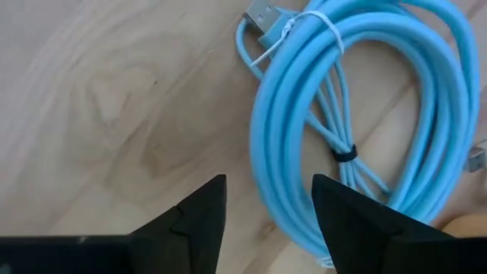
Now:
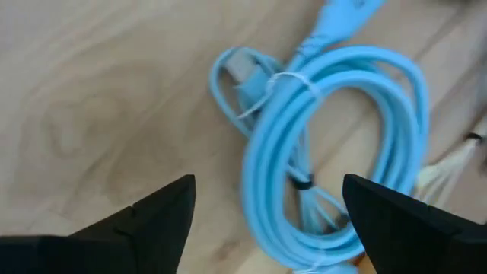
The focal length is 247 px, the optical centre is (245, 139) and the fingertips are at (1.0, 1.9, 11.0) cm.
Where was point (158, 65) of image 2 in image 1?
[187, 32]
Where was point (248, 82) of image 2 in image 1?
[271, 30]
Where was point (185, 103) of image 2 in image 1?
[215, 70]
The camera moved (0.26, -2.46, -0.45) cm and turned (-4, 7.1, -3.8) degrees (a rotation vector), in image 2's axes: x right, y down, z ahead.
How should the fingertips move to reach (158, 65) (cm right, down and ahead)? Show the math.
Match in image 1: (187, 32)
Lens distortion: small
Corrected for the turn = (187, 32) rotated by (4, -7.1, 3.8) degrees = (159, 1)
Shift in y = 1 - 65 = -64 px
Pixels from centre = 1 - 139 = -138 px
Depth = (focal length * move down - pixels from centre * move ahead) / shift = (247 * (-2.46) - (-138) * (-0.45)) / (-64) = (-607.62 - 62.1) / (-64) = -669.72 / (-64) = 10.5 cm
Right of the camera = (x - centre x) * depth / focal length = (158 - 245) * 10.5 / 247 = -3.7 cm
Down from the camera = (y - centre y) * depth / focal length = (65 - 139) * 10.5 / 247 = -3.1 cm
From the fingertips = (right, down, depth) - fingertips = (-3.7, -3.1, 10.5) - (1.0, 1.9, 11.0) = (-4.7, -5.0, -0.5) cm
If I closed now, would that point be between the fingertips? no
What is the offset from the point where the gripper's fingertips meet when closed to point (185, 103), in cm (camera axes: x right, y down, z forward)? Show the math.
Match in image 1: (215, 70)
Lens distortion: small
Corrected for the turn = (215, 70) rotated by (4, -7.1, 3.8) degrees = (188, 46)
Shift in y = 46 - 103 = -57 px
Pixels from centre = 46 - 139 = -93 px
Depth = (focal length * move down - pixels from centre * move ahead) / shift = (247 * (-2.46) - (-93) * (-0.45)) / (-57) = (-607.62 - 41.85) / (-57) = -649.47 / (-57) = 11.4 cm
Right of the camera = (x - centre x) * depth / focal length = (185 - 245) * 11.4 / 247 = -2.8 cm
Down from the camera = (y - centre y) * depth / focal length = (103 - 139) * 11.4 / 247 = -1.7 cm
From the fingertips = (right, down, depth) - fingertips = (-2.8, -1.7, 11.4) - (1.0, 1.9, 11.0) = (-3.8, -3.6, 0.4) cm
If I closed now, would that point be between the fingertips? no
